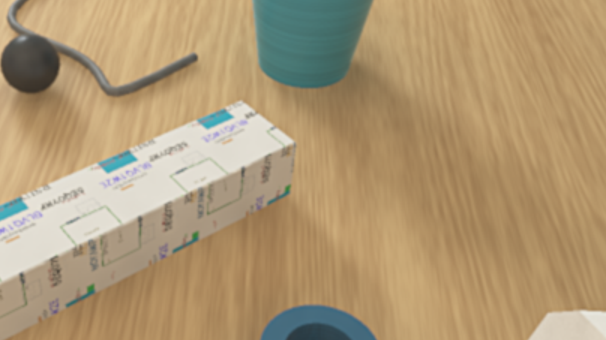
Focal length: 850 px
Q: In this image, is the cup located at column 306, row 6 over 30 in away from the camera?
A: Nope.
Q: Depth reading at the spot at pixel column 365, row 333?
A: ~15.1 in.
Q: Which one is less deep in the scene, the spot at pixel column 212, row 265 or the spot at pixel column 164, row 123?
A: The spot at pixel column 212, row 265.
